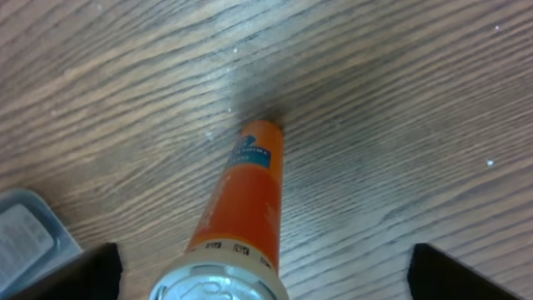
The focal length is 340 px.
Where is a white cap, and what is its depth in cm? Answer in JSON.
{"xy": [217, 290], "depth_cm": 7.6}
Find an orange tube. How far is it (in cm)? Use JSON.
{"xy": [240, 218], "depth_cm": 9.9}
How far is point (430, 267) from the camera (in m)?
0.082
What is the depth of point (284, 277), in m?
0.239
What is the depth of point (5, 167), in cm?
22.8
